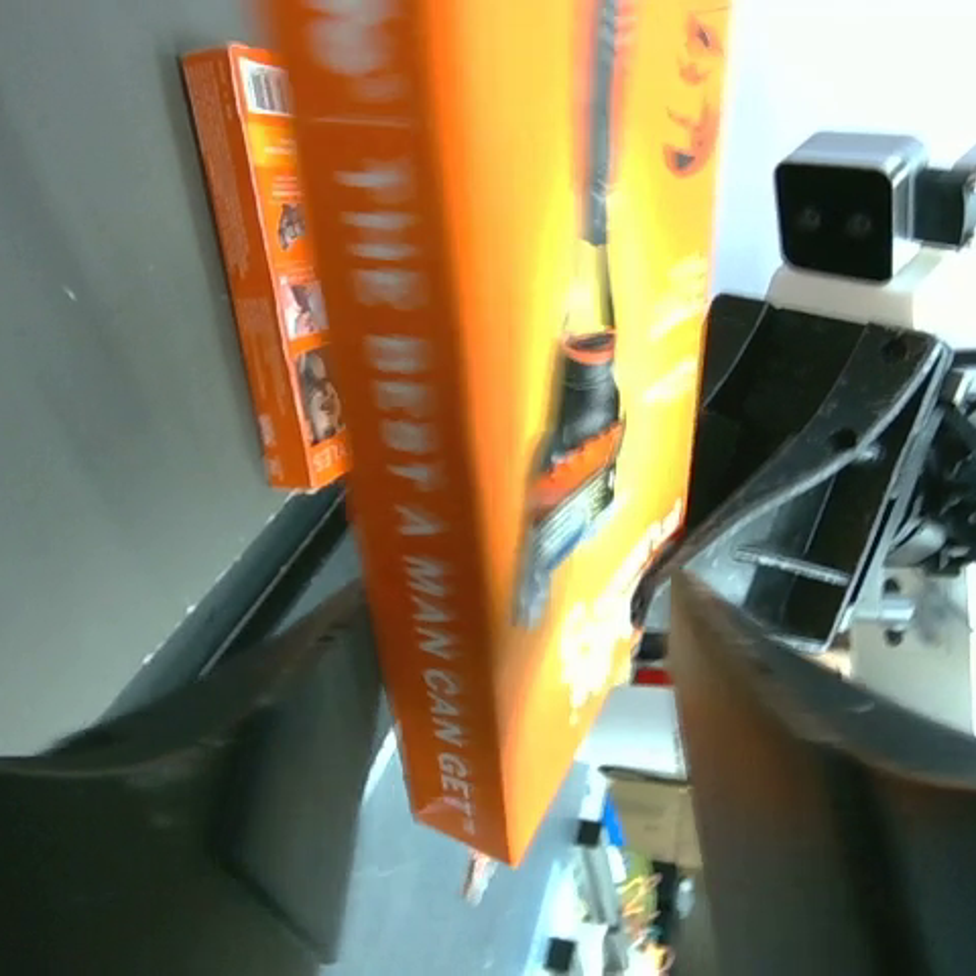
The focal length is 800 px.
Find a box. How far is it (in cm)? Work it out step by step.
Location: (238, 96)
Edge pixels: (229, 47), (320, 487)
Span in the image = sqrt((320 - 229)^2 + (487 - 47)^2) = 449 px
Actual span ≈ 17.3 cm
Distance from the camera = focal length * actual span / span in the image = 800 * 17.3 / 449 = 30.8 cm
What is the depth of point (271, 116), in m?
0.31
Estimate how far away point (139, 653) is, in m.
0.28
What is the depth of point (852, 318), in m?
0.26
